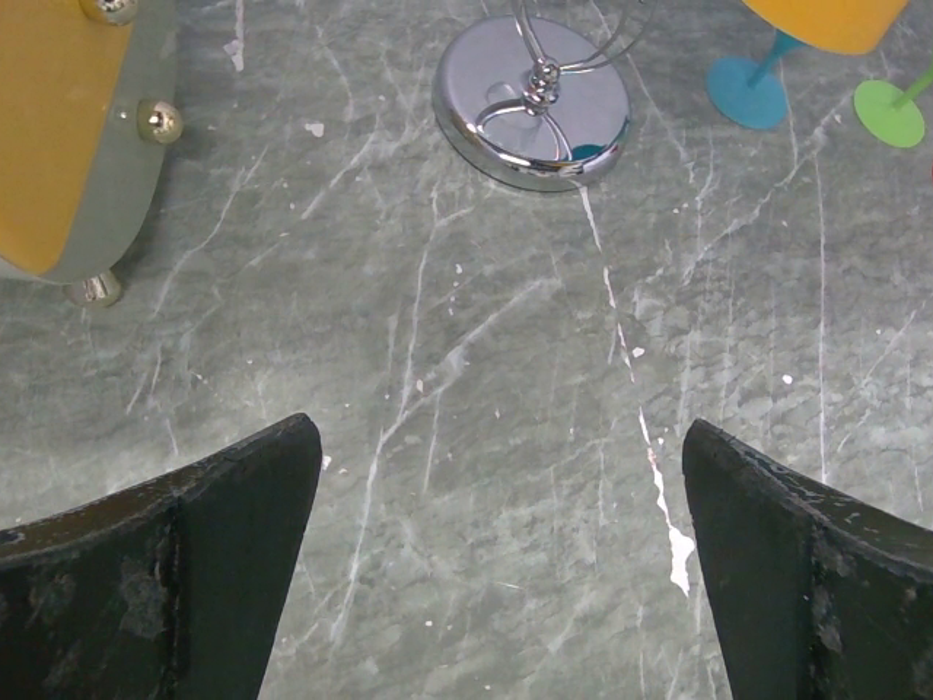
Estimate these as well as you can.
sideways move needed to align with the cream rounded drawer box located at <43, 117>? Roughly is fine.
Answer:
left: 18 cm
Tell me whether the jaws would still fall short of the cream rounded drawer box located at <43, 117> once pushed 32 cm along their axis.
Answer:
no
